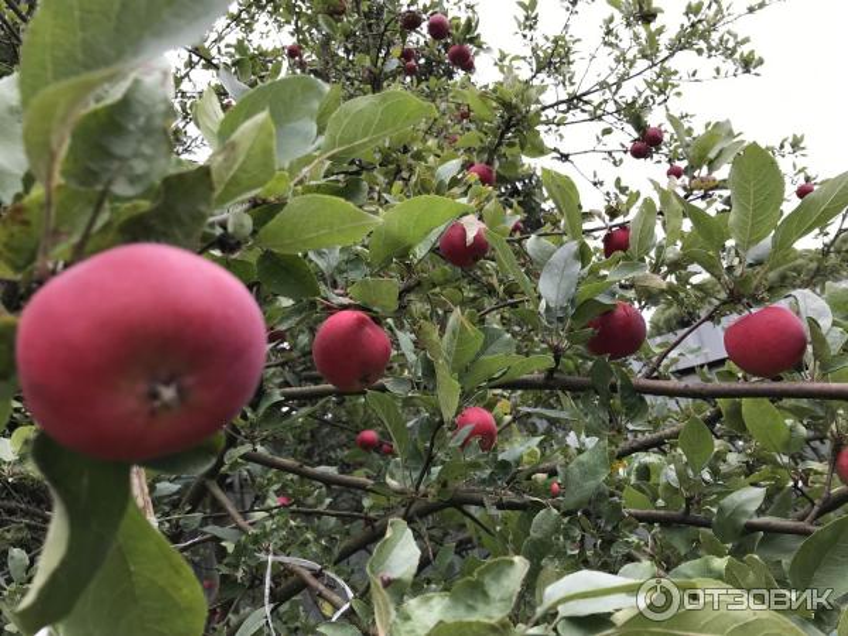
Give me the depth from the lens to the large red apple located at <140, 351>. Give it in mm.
Somewhere near 290 mm.
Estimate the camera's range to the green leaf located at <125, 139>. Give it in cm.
Approximately 33.4 cm.
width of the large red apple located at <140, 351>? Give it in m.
Maybe 0.061 m.
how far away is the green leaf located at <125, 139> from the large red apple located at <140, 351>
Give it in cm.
Around 7.5 cm, point to point.
